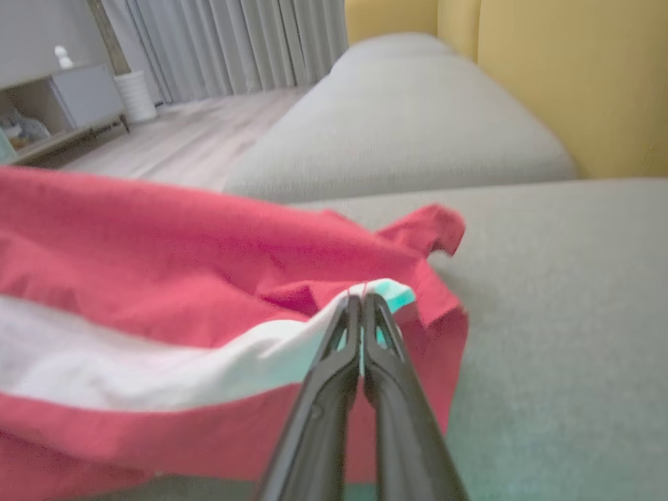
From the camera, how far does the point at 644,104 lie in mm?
413

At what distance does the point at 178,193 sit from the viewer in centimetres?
17.3

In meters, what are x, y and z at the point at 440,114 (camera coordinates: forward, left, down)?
(0.617, -0.185, -0.237)

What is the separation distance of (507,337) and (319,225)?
11.3cm

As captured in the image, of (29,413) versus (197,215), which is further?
(197,215)

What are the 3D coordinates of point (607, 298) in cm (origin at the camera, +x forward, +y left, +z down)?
(18.6, -15.7, 2.7)

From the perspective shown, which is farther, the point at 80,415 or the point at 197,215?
the point at 197,215

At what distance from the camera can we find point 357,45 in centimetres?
213.3

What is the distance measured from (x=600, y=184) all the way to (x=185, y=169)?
1.83m

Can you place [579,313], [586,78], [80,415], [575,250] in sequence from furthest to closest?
[586,78]
[575,250]
[579,313]
[80,415]

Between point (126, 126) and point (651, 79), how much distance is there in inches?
125.03

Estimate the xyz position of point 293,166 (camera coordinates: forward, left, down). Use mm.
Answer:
(557, 61, -128)

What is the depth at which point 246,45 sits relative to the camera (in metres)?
3.35

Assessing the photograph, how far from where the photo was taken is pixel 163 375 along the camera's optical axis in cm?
12.2

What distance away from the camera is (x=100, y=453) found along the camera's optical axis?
11.2 cm

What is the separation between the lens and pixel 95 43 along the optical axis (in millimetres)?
2955

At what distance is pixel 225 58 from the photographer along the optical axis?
11.230ft

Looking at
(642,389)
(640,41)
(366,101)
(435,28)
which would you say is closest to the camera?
(642,389)

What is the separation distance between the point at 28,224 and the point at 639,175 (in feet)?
2.02

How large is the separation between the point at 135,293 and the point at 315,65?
3628 millimetres

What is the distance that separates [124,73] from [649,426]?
3.67 m

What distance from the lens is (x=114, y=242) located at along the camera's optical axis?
16.9 cm

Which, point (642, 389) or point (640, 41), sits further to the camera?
point (640, 41)
